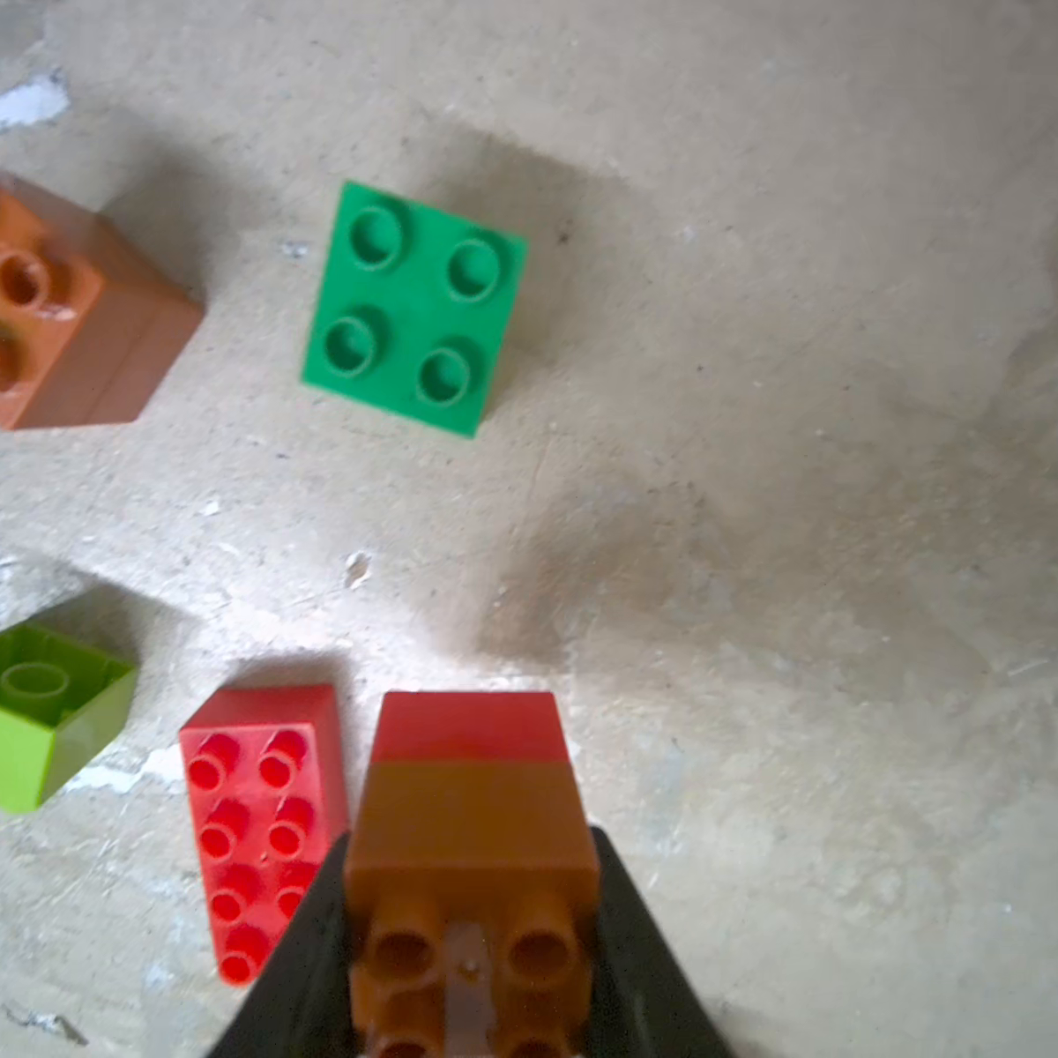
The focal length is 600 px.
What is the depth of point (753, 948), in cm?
16.4
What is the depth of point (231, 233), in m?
0.134
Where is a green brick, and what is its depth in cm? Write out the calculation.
Pixel: (421, 273)
Edge pixels: (323, 282), (503, 338)
Span in the image = √((503 - 323)² + (338 - 282)²) = 189 px
Actual span ≈ 3.1 cm
Depth = focal length · actual span / span in the image = 600 · 3.1 / 189 = 9.8 cm
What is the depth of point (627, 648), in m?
0.149
